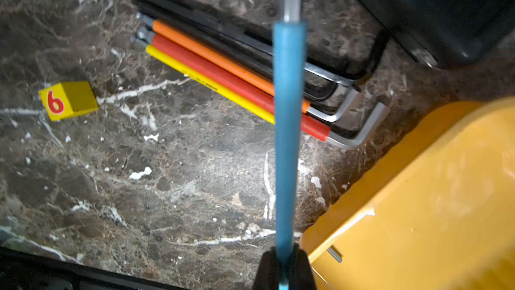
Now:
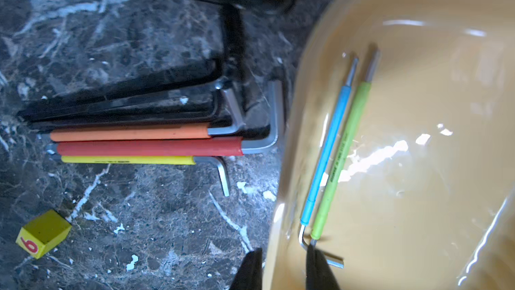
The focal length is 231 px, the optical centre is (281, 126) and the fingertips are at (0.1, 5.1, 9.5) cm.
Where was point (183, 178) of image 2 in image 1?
[251, 129]
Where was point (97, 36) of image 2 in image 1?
out of view
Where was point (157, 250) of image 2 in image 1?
[177, 175]
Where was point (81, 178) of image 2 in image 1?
[146, 74]
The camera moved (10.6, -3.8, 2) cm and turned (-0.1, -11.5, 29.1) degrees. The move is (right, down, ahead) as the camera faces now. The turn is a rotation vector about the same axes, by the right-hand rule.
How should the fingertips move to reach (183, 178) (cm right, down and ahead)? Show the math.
Same point in image 1: (251, 129)
Lens distortion: small
Without the rotation = (251, 129) rotated by (0.1, 11.5, -29.1) degrees = (301, 131)
Disparity in x = 301 - 183 = 118 px
Pixels from centre = 301 - 281 = 20 px
Depth = (focal length × move right - pixels from centre × move ahead) / disparity = (231 × 10.6 - 20 × 2) / 118 = (2448.6 - 40) / 118 = 2408.6 / 118 = 20.4 cm
Right of the camera ≈ -8.6 cm
Down from the camera ≈ 4.3 cm
From the fingertips = (right, down, depth) - fingertips = (-8.6, 4.3, 20.4) - (0.1, 5.1, 9.5) = (-8.7, -0.8, 10.9) cm
If I closed now, would that point be between the fingertips? no
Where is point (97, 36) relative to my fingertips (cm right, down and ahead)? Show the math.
Same point in image 1: out of view, so can't triangulate
Depth ≈ 17.5 cm
Right of the camera ≈ -14.0 cm
Down from the camera ≈ -6.3 cm
From the fingertips = (right, down, depth) - fingertips = (-14.0, -6.3, 17.5) - (0.1, 5.1, 9.5) = (-14.1, -11.4, 8.0) cm
If I closed now, would that point be between the fingertips? no
